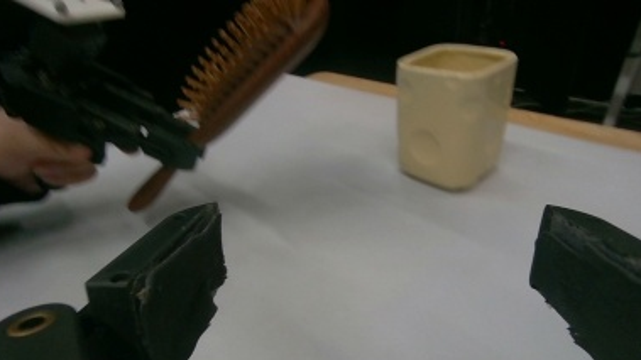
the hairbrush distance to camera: 0.247 m
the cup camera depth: 0.291 m
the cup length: 0.138 m
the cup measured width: 0.095 m
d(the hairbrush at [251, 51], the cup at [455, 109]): 0.160 m
